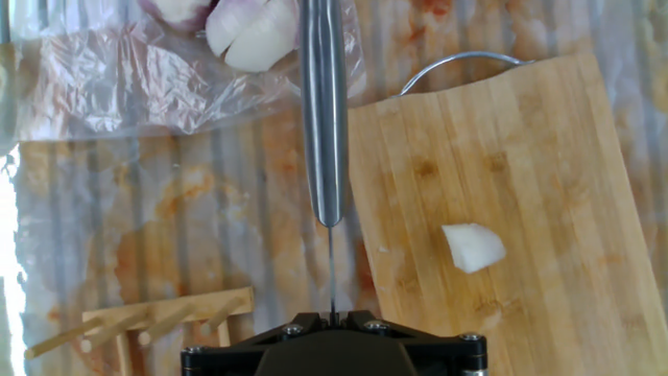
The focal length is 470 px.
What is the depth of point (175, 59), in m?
0.433
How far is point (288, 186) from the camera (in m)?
0.435
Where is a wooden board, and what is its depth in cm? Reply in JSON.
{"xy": [491, 153], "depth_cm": 41.0}
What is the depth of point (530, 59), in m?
0.427
